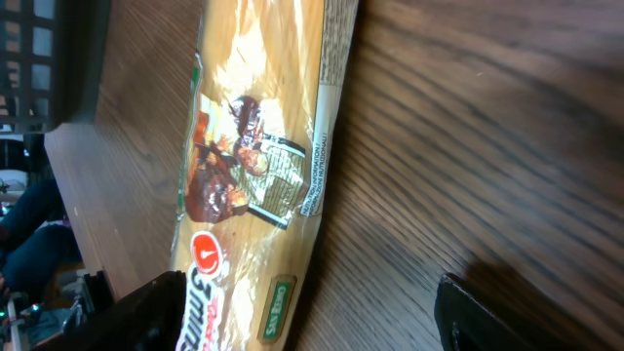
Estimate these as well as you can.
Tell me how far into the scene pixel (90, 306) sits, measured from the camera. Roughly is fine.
14 inches, roughly.
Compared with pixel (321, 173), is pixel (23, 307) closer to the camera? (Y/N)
N
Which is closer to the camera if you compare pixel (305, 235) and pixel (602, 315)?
Pixel (602, 315) is closest.
